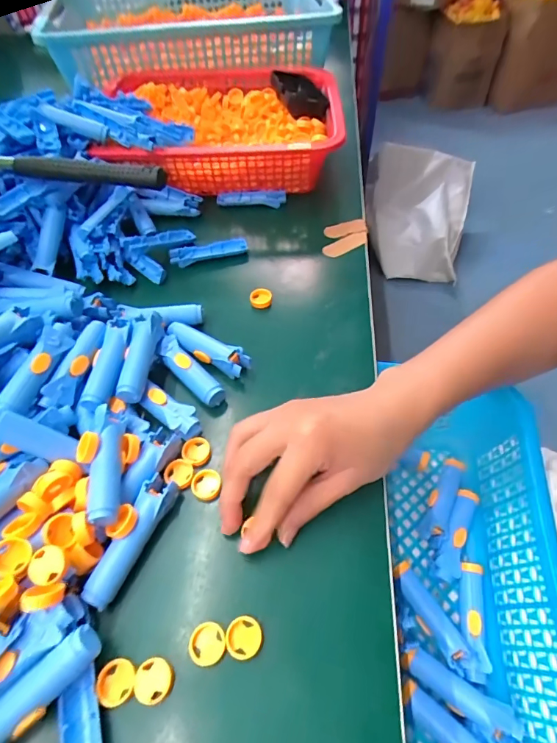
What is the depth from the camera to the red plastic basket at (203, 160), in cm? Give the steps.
Edges: (90, 148), (344, 141)
Actual span parallel to the image plane ≈ 29.8 cm
Span in pixels = sqrt((344 - 90)^2 + (148 - 141)^2) = 254 px
Focal length ≈ 410 px
Depth = focal length * actual span / span in pixels = 410 * 29.8 / 254 = 48.1 cm
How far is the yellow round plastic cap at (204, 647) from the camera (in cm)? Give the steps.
Edges: (207, 621), (207, 667)
Actual span parallel to the image plane ≈ 2.5 cm
Span in pixels = 667 - 621 = 46 px
Depth = focal length * actual span / span in pixels = 410 * 2.5 / 46 = 22.3 cm
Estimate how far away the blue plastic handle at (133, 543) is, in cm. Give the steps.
Edges: (170, 482), (95, 608)
Actual span parallel to the image plane ≈ 8.9 cm
Span in pixels = sqrt((170 - 95)^2 + (608 - 482)^2) = 147 px
Depth = focal length * actual span / span in pixels = 410 * 8.9 / 147 = 24.8 cm
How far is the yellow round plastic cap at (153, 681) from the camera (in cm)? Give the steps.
Edges: (154, 656), (154, 706)
Actual span parallel to the image plane ≈ 2.6 cm
Span in pixels = 706 - 656 = 50 px
Depth = focal length * actual span / span in pixels = 410 * 2.6 / 50 = 21.3 cm
